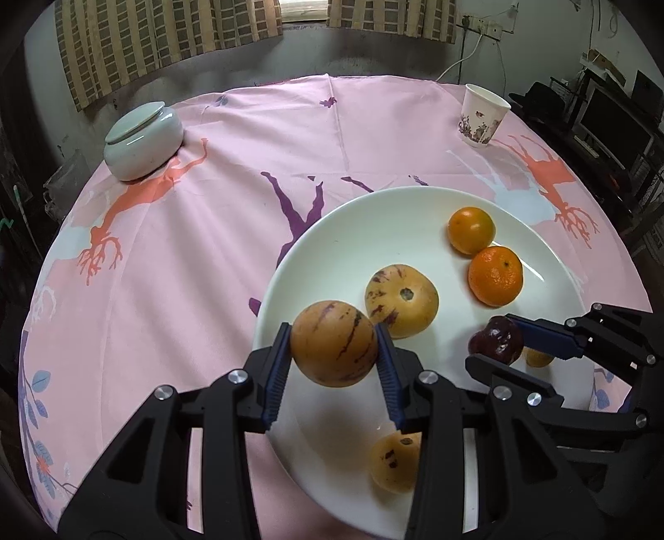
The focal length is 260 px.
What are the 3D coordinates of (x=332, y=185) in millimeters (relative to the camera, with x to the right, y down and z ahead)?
(0, -79, 249)

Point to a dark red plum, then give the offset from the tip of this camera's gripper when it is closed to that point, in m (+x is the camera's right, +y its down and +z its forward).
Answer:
(496, 340), offset (0.090, 0.007, -0.016)

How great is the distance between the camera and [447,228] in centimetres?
19.1

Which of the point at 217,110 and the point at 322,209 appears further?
the point at 217,110

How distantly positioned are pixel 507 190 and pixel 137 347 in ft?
1.369

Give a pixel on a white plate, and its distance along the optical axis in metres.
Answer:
(348, 232), 0.182 metres

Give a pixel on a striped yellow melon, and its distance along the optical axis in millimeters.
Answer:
[334,344], 97 millimeters

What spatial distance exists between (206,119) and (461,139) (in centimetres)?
42.2

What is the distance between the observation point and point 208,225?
217 mm

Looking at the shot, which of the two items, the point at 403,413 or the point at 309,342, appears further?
the point at 309,342

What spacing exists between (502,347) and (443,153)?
0.263 m

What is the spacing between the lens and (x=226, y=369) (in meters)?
0.151

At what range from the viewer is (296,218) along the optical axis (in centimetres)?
22.3

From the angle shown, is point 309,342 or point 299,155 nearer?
point 309,342

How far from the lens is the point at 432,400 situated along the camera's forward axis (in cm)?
6.6

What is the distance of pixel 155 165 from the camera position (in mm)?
283

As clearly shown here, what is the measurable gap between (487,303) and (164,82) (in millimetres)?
1171

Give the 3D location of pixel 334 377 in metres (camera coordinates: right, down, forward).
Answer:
(0.001, 0.048, 0.100)

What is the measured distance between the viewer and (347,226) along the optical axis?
18.2 centimetres

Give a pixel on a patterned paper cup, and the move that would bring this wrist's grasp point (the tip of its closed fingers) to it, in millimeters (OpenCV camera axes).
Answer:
(481, 114), offset (204, -238, 130)

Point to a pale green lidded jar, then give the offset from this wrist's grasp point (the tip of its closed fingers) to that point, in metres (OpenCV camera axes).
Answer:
[143,141], offset (-0.256, -0.201, 0.116)

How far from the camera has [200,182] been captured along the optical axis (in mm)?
260
